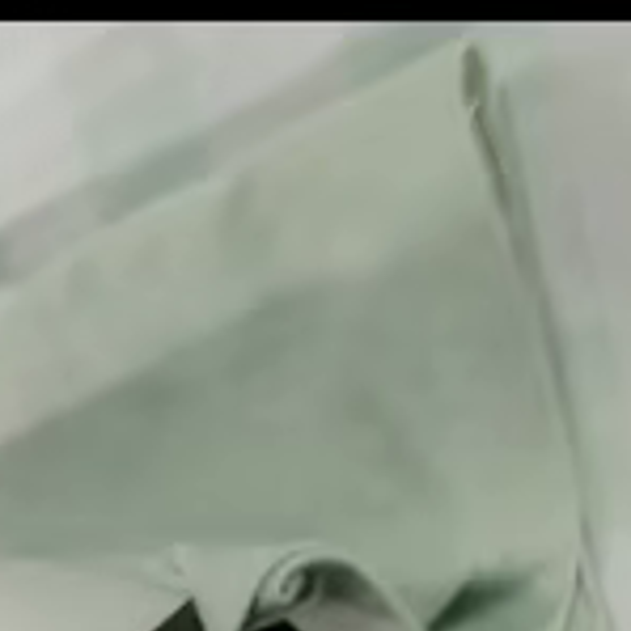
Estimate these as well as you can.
**Question:** I'd like to know which is nearer the camera: point x=544, y=91 or point x=226, y=285.
**Answer:** Point x=544, y=91 is closer.

**Question:** Point x=408, y=226: less than 10cm from camera? Answer yes or no.
**Answer:** no

**Question:** How far is point x=209, y=116 from where the picture was taken? Give it in cm.
**Answer:** It's about 24.0cm away.

**Question:** Seen from the camera, which is farther off, point x=328, y=61 or point x=23, y=260?
**Answer:** Point x=23, y=260, it's more distant.

**Question:** What's the depth to point x=425, y=421? Give it in cm.
**Answer:** About 21.6cm.

**Question:** What distance is there between point x=544, y=91 and point x=209, y=116? Give it in cm.
**Answer:** 8.1cm

